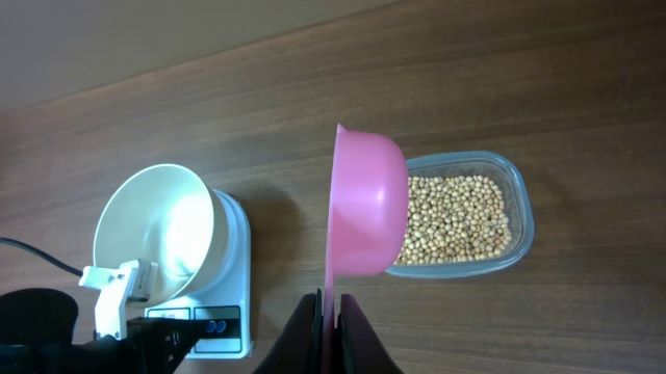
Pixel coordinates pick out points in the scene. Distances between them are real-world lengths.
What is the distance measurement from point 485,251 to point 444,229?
4.5 cm

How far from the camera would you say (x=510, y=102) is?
416 mm

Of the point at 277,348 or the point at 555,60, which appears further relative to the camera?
the point at 555,60

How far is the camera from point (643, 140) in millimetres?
361

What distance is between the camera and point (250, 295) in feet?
1.434

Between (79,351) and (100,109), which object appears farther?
(100,109)

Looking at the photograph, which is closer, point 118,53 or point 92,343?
point 92,343

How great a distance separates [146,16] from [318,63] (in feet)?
0.899

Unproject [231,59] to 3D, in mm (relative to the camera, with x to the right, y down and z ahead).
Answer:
(-168, -218, 577)

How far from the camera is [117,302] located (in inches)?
12.98

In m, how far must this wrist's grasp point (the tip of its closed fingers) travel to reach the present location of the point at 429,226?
0.274

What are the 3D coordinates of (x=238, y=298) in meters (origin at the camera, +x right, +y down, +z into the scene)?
(-0.113, 0.140, 0.418)

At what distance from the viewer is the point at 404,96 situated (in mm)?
461

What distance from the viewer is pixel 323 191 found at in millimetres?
452

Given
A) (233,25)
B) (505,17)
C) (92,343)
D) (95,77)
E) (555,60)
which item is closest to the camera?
(92,343)

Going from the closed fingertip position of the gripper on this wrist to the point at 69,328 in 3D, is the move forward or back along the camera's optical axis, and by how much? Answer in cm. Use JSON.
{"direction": "forward", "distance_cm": 15.8}

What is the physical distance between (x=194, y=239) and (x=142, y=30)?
0.356 metres

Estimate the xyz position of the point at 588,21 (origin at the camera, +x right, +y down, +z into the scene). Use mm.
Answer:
(325, -207, 419)

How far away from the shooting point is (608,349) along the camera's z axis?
0.317 m

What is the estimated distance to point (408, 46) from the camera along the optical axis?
0.483 metres

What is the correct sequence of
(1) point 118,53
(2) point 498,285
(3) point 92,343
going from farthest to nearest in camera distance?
(1) point 118,53, (2) point 498,285, (3) point 92,343

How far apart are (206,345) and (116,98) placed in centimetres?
49.5

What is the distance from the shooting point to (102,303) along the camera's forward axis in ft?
1.113

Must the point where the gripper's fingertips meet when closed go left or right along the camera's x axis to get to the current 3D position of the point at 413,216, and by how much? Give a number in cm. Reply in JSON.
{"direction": "right", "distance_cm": 8.8}

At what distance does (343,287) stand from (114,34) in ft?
1.755

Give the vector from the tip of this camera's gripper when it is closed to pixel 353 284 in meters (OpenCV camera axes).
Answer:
(0.029, 0.083, 0.310)

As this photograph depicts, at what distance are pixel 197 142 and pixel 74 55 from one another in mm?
281
